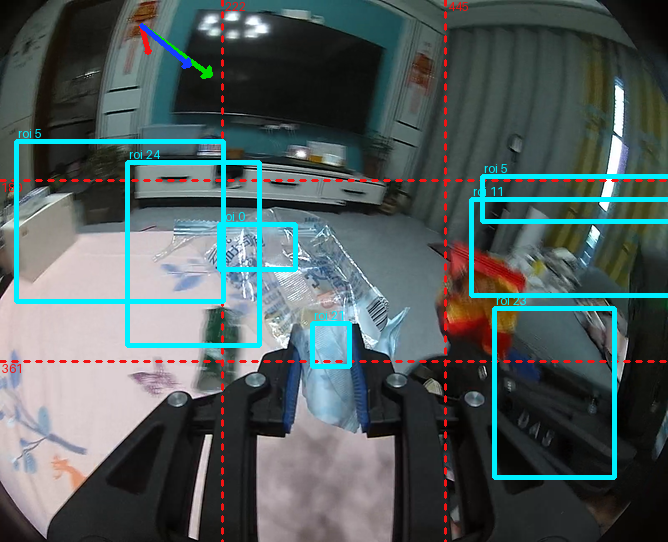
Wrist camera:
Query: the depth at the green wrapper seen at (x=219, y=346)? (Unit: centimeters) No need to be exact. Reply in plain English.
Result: I'd say 25 cm.
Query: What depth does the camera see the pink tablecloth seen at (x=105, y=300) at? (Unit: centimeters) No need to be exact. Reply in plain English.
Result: 29 cm, roughly.
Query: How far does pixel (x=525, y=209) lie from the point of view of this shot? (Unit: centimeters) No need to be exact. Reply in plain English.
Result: The camera is 146 cm from pixel (x=525, y=209).
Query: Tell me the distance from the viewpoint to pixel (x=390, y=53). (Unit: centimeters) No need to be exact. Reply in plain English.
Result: Pixel (x=390, y=53) sits about 173 cm away.
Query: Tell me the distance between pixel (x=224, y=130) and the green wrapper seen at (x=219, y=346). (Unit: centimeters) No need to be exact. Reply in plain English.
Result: I'd say 201 cm.
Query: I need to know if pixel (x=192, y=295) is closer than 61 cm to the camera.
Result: Yes.
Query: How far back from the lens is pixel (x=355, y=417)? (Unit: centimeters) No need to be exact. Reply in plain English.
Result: It's roughly 11 cm from the lens.
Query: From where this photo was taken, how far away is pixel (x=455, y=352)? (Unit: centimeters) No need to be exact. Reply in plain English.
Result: About 14 cm from the camera.
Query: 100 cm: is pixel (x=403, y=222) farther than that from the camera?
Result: Yes.
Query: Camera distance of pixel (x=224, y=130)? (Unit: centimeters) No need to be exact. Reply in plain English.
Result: That's 172 cm.
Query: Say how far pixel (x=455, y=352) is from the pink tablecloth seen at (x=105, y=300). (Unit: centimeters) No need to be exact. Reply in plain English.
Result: About 46 cm.
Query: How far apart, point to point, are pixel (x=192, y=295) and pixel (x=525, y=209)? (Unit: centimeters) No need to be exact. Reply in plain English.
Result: Approximately 211 cm.
